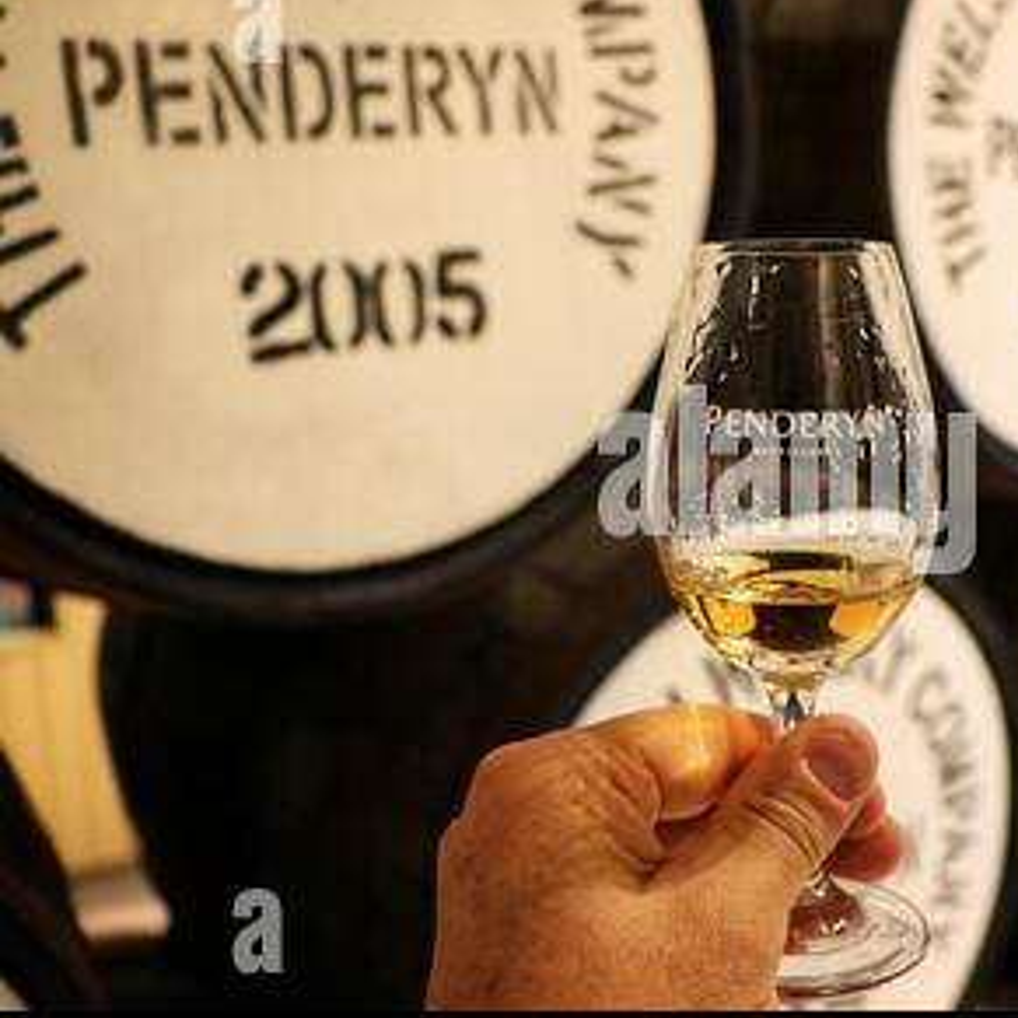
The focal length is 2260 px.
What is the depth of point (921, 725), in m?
0.594
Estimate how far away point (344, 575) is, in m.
0.460
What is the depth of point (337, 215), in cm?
45.5
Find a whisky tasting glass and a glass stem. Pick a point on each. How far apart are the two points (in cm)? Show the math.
Whisky tasting glass: at (799, 509), depth: about 44.4 cm
Glass stem: at (820, 886), depth: about 47.0 cm
Difference in the image plane: about 7.9 cm
Depth difference = 47.0 - 44.4 = 2.6 cm
Total distance = sqrt(difference in the image plane^2 + depth difference^2) = sqrt(7.9^2 + 2.6^2) = 8.3 cm
